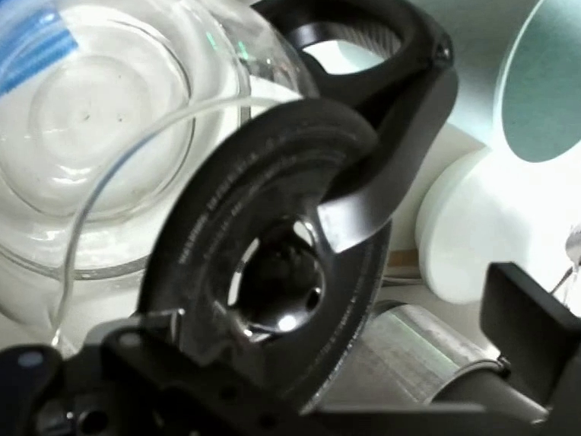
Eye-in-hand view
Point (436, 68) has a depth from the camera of 196mm.
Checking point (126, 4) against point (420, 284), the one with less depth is point (126, 4).
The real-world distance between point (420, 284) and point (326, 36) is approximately 270mm.
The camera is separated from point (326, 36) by 245mm.
